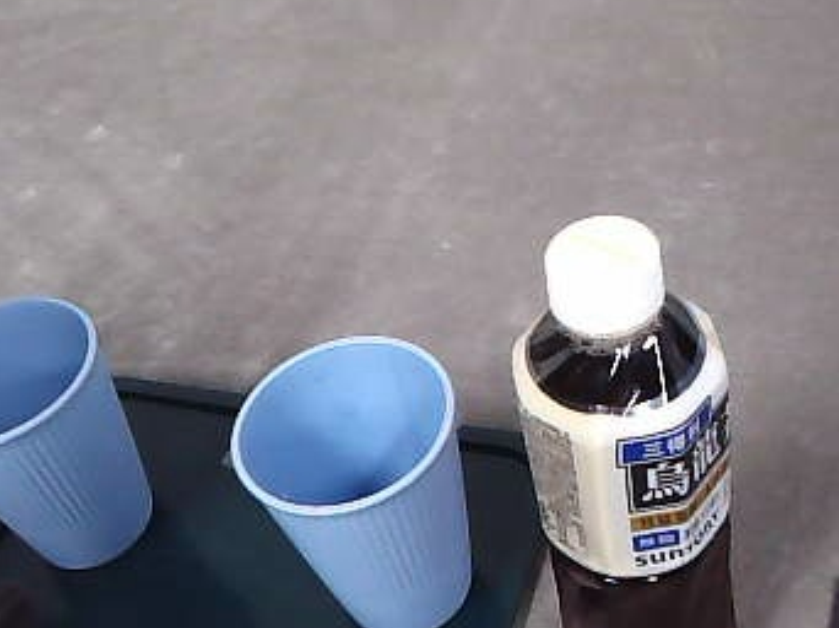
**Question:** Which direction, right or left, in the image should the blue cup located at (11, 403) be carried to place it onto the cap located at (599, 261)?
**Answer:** right

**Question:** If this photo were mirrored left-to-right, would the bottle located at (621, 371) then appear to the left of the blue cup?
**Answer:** yes

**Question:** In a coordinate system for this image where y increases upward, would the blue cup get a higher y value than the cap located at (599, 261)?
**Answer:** no

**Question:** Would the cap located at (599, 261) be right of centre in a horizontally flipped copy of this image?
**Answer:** no

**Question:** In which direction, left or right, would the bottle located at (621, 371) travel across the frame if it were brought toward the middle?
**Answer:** left

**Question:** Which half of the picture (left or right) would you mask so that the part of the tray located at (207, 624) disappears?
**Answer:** left

